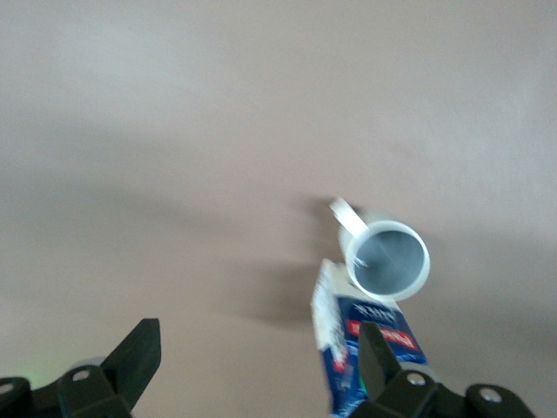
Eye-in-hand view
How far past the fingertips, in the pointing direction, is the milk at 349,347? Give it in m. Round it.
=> 0.11
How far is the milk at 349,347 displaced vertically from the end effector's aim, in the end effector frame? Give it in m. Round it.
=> down by 0.06
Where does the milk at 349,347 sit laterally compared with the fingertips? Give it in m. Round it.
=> right by 0.07
